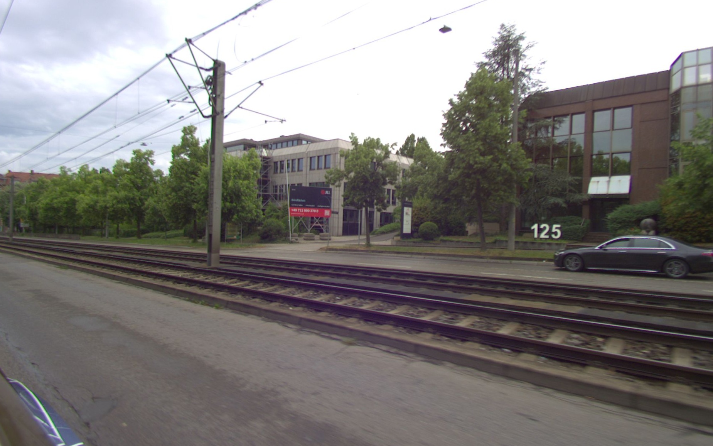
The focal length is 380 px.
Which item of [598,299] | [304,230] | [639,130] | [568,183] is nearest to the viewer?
[598,299]

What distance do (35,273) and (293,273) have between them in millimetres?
8966

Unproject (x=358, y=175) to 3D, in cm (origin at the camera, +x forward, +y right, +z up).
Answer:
(2375, 13, 284)

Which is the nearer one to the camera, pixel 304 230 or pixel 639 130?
pixel 639 130

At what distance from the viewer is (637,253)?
47.4 ft

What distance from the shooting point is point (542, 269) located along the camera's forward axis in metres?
16.5

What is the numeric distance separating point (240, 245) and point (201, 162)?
10640 mm

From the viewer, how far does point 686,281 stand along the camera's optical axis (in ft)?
41.8

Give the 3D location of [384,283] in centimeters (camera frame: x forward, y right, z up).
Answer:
(1007, 73, -153)

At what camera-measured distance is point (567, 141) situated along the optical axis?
29862mm

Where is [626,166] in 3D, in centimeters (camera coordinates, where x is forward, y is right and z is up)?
(3369, 2326, 478)

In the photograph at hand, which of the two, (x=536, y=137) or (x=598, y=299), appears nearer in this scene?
(x=598, y=299)

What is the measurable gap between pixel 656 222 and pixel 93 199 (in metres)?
61.3

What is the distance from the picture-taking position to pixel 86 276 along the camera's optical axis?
1195 centimetres

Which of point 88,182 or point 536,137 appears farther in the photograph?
point 88,182

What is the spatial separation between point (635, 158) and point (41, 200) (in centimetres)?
9928

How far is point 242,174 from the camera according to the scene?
35.6 meters

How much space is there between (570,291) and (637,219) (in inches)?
719

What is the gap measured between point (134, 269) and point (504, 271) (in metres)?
14.6

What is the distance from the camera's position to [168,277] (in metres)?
10.7

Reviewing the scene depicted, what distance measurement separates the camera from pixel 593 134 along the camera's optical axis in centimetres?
2877

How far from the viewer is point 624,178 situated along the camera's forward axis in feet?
90.3

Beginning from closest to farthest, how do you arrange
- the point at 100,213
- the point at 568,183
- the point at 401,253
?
the point at 401,253, the point at 568,183, the point at 100,213
